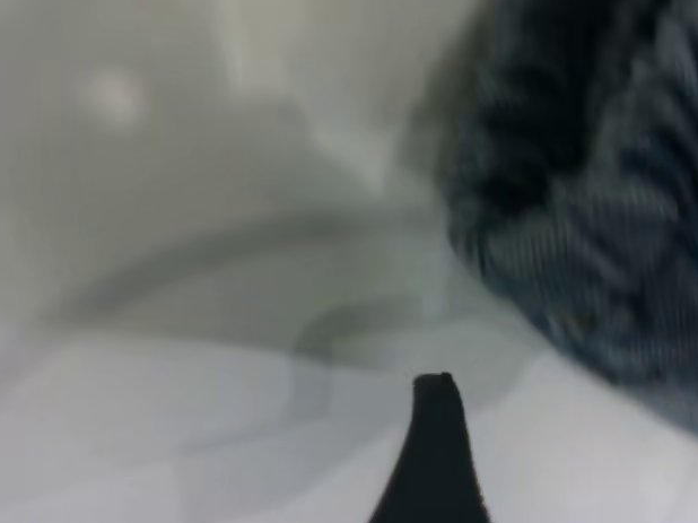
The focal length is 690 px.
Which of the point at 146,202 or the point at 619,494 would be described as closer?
the point at 146,202

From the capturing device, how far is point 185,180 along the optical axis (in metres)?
0.115

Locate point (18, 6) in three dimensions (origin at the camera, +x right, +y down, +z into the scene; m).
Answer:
(-0.047, -0.036, 0.100)

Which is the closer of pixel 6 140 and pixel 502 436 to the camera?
pixel 6 140

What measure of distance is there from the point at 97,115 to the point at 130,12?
16 mm

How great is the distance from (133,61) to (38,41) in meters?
0.013

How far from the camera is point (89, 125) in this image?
0.108 metres

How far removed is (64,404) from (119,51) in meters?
0.059

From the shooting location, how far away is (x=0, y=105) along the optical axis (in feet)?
0.335

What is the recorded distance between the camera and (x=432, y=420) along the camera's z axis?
0.106 m

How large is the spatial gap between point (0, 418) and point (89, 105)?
0.053 meters

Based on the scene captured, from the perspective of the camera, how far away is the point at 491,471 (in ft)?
0.537

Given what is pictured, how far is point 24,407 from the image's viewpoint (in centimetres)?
11.5

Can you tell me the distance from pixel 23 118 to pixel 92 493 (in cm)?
6.5

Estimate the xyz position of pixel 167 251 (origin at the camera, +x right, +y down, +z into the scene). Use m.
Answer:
(-0.031, -0.002, 0.118)

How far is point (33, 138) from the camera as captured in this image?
0.345ft

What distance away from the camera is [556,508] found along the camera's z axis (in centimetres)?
17.7

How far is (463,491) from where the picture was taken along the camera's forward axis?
0.088 m

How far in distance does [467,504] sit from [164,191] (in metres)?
0.068

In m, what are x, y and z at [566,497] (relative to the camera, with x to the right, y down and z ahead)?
(0.056, 0.061, 0.178)

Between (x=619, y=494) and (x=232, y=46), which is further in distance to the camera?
(x=619, y=494)
